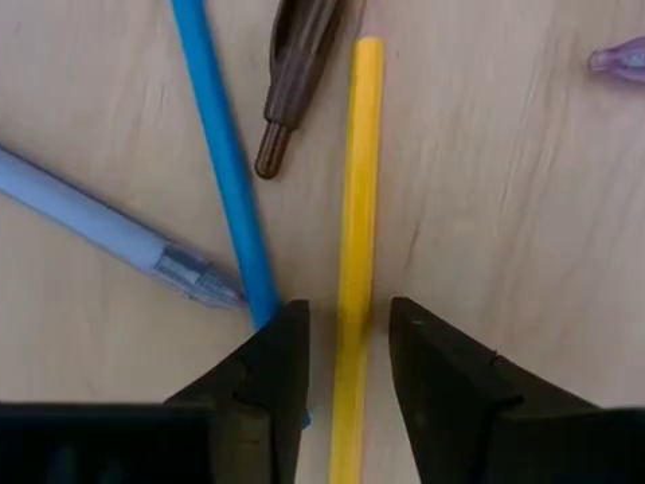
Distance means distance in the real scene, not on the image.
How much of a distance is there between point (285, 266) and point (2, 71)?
0.089 metres

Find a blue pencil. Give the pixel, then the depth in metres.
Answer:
(219, 148), 0.102 metres

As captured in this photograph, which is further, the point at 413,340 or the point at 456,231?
the point at 456,231

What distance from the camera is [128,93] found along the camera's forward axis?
0.353 feet

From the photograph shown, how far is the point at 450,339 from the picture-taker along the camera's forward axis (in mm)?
82

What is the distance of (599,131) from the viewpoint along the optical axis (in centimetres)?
10.3

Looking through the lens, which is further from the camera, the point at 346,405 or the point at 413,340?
the point at 346,405

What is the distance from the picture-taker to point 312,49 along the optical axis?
102mm

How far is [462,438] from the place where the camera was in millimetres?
67

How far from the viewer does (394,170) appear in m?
0.106

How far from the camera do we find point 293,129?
0.343 feet

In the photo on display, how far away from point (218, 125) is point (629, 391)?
0.387 feet

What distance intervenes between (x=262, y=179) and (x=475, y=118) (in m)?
0.053

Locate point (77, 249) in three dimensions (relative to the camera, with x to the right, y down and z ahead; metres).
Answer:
(-0.064, 0.002, 0.111)

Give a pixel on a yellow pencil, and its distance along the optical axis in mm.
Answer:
[359,175], 103 mm

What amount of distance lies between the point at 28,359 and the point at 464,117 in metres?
0.129

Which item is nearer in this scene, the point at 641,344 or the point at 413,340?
the point at 413,340

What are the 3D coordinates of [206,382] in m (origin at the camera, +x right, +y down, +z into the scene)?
(-0.017, 0.021, 0.064)

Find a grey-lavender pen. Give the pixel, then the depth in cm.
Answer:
(32,195), 10.3 cm

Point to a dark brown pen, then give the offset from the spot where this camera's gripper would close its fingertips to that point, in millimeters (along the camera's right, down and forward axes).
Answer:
(296,67), offset (-12, -61, -8)

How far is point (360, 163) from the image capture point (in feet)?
0.336
